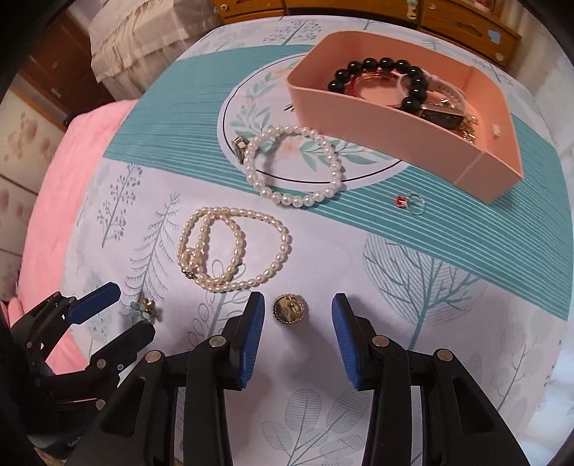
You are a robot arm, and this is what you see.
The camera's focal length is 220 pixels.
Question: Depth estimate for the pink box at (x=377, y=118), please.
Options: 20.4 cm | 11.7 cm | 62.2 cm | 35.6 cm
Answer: 11.7 cm

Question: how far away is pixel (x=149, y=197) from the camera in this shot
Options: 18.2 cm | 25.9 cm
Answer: 18.2 cm

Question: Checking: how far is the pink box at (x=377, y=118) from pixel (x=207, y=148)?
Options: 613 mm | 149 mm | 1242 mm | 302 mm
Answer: 149 mm

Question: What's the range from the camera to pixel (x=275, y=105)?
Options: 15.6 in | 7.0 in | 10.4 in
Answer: 7.0 in

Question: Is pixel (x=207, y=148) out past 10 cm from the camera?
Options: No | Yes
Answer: Yes

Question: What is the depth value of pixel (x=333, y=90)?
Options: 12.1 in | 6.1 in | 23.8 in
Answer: 6.1 in

